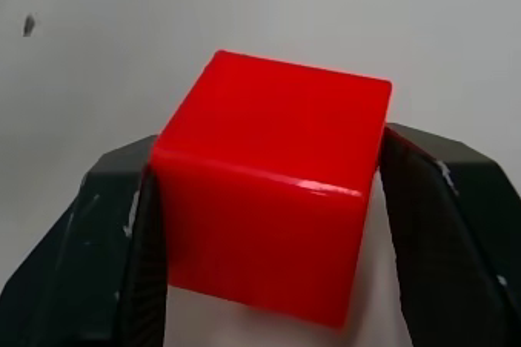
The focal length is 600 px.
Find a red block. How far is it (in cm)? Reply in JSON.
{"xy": [271, 178], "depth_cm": 7.8}
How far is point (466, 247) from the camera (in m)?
0.066
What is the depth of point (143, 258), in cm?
6.9
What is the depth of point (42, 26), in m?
0.159
